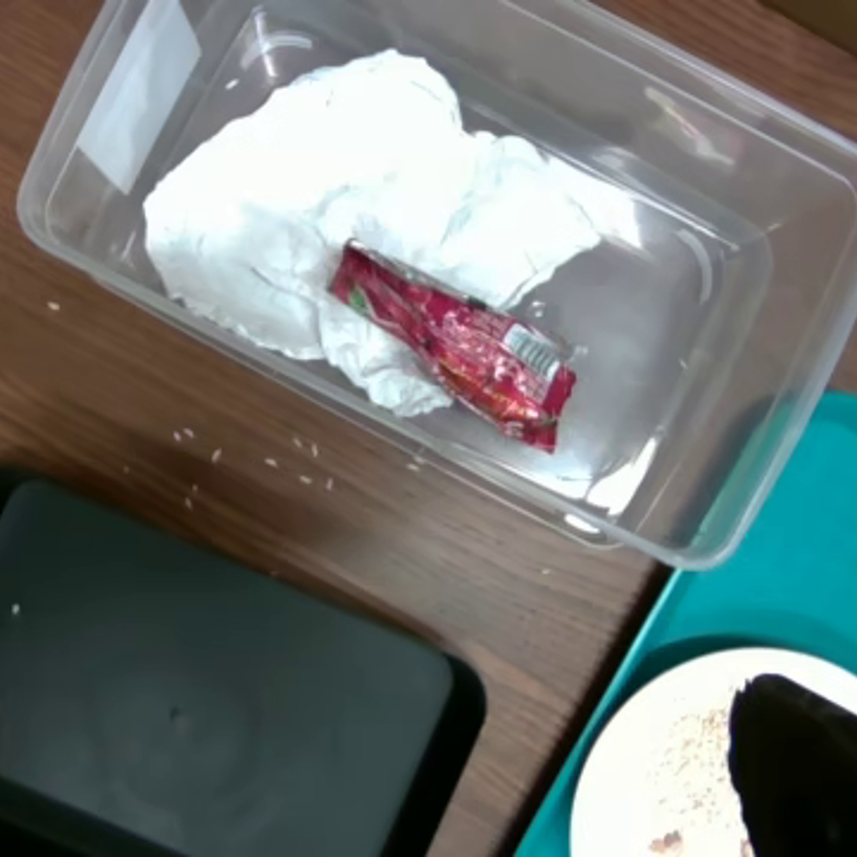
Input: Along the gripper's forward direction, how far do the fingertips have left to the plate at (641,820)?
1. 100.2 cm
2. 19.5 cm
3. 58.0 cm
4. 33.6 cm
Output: 2
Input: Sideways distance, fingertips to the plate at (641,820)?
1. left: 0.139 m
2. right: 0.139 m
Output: 2
